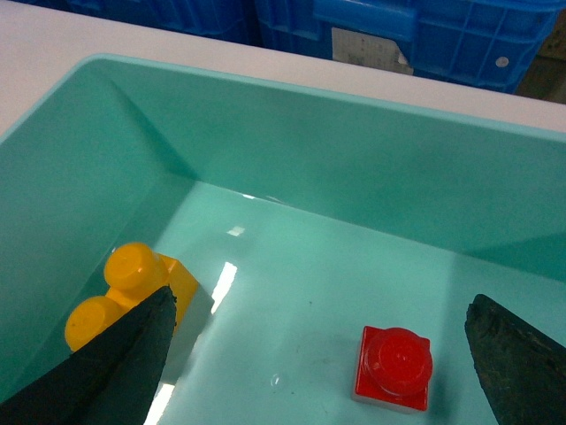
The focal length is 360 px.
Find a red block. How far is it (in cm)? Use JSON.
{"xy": [395, 367], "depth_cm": 14.5}
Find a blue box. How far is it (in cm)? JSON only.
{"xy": [292, 133], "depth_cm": 19.3}
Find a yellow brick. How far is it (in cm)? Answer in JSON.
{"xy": [133, 287], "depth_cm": 18.0}
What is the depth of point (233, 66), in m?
0.353
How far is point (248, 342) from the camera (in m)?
0.212
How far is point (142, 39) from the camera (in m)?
0.395
